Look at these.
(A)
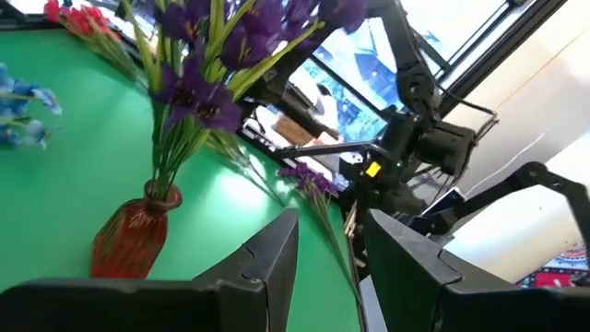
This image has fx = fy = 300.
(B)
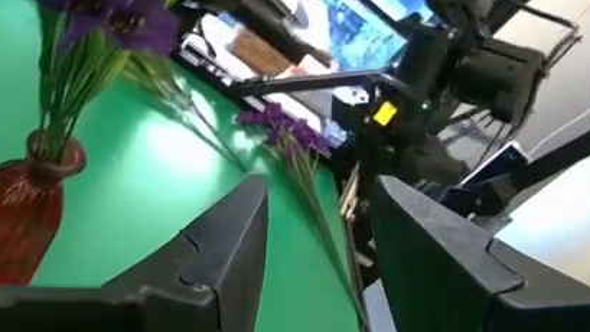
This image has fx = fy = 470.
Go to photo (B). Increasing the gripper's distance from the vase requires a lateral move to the right.
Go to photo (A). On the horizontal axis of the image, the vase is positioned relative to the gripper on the left.
